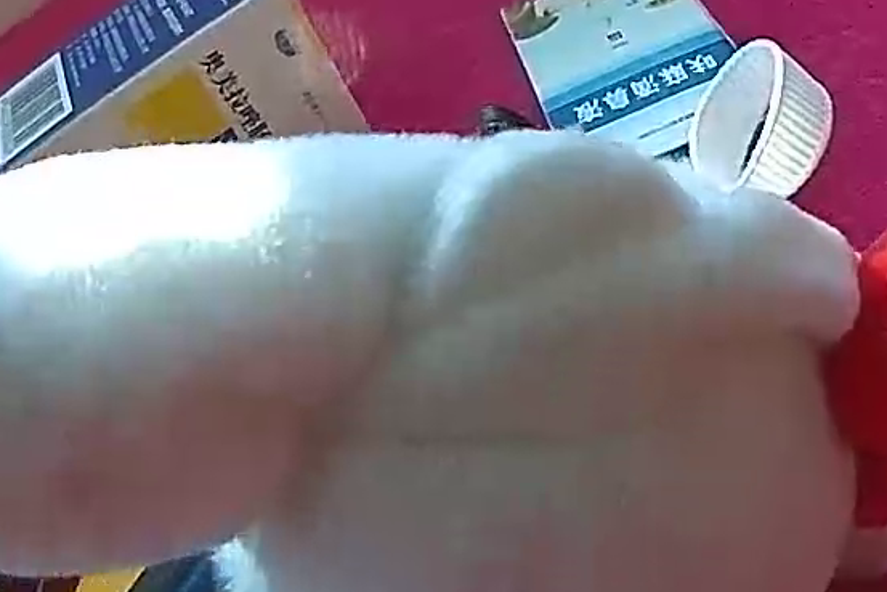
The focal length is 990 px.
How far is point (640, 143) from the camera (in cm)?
16.3
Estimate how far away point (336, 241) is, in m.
0.059
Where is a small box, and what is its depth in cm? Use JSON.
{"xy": [618, 50], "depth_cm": 18.2}
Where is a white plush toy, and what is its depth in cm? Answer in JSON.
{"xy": [520, 435], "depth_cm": 6.3}
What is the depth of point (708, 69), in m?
0.170
